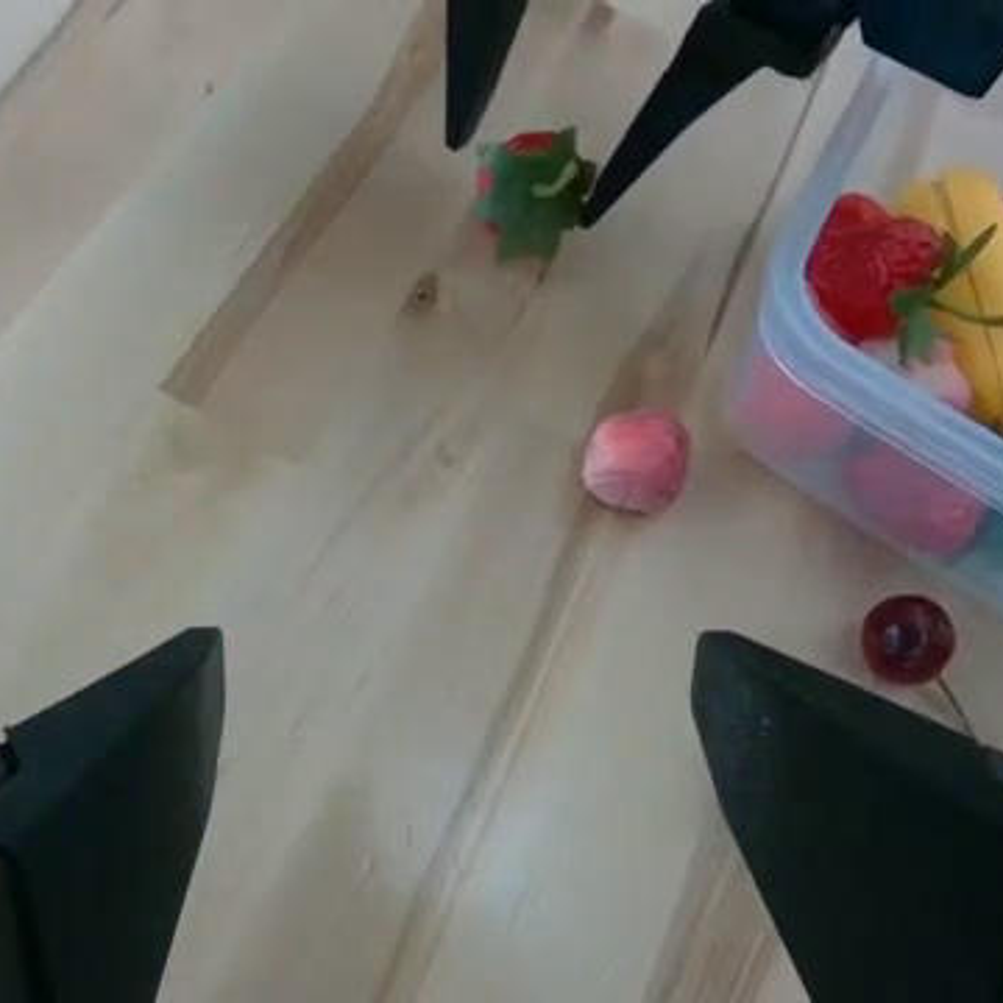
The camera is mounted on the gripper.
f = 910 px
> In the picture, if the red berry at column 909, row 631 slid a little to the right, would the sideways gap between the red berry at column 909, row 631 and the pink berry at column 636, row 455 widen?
yes
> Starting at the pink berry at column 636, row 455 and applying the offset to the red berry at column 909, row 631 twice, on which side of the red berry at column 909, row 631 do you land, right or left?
right
